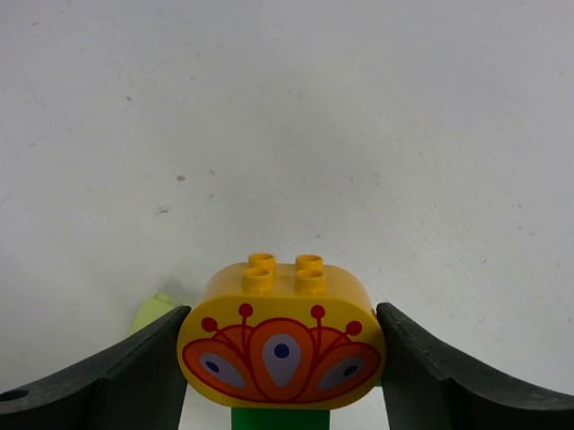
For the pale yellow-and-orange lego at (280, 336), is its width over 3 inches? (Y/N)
N
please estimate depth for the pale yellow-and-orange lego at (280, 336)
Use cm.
12.4 centimetres
